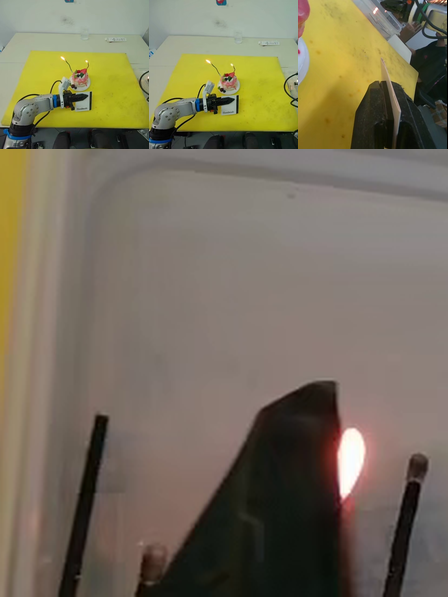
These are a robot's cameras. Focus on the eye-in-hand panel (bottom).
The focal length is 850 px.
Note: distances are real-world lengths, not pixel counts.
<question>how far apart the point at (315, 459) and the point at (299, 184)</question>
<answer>14.7 cm</answer>
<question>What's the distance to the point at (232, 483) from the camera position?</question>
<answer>7.6 cm</answer>
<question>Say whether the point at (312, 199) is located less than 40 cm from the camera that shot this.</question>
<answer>yes</answer>
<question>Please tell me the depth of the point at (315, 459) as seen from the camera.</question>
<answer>7.8 cm</answer>
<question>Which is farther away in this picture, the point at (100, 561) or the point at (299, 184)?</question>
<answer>the point at (299, 184)</answer>
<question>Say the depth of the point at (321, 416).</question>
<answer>8.4 cm</answer>
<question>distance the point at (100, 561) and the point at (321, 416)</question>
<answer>8.9 cm</answer>
